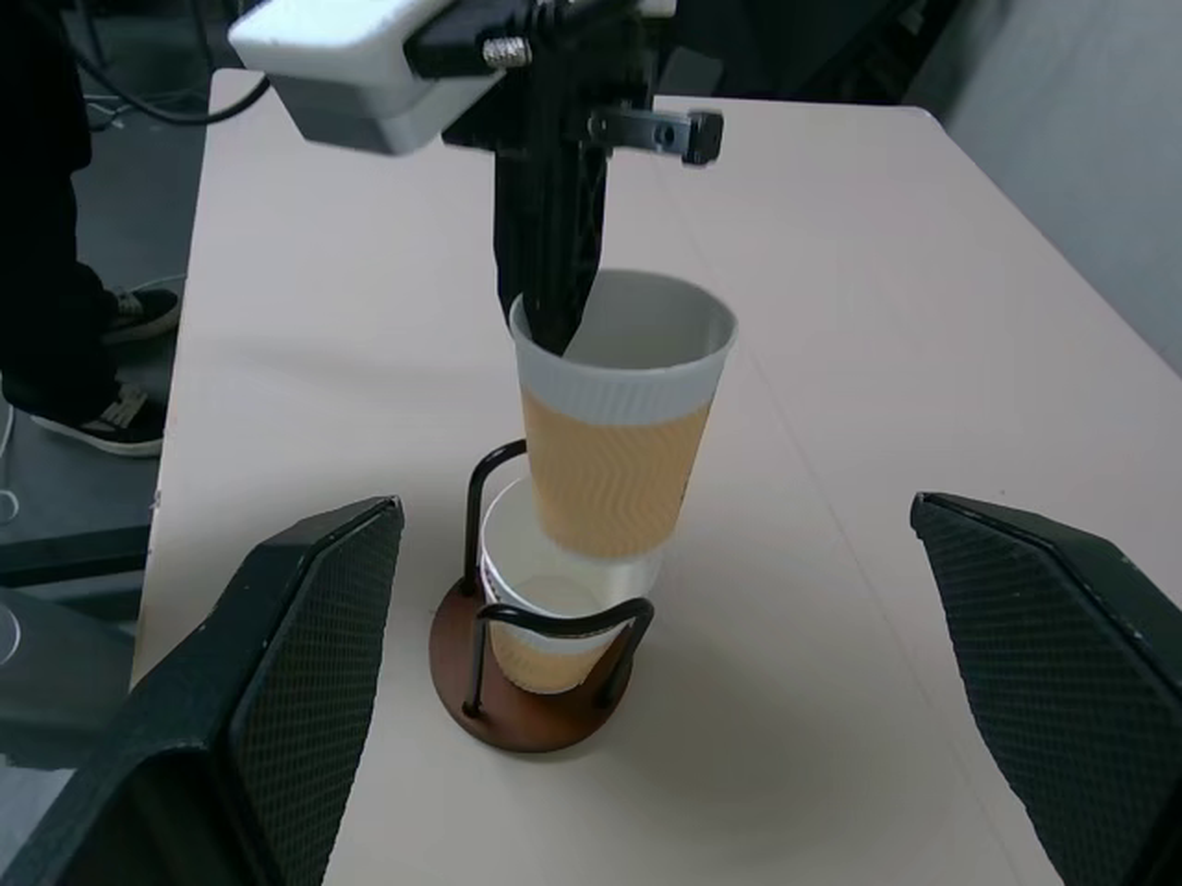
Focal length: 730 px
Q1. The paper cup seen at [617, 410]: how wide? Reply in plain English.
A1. A gripper closing on the paper cup seen at [617, 410] needs an opening of about 2.3in.

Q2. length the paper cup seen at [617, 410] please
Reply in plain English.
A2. Measured end to end, the paper cup seen at [617, 410] is approximately 4.0in.

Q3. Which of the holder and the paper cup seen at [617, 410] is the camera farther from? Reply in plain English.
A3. For the holder versus the paper cup seen at [617, 410], the deeper object is the holder.

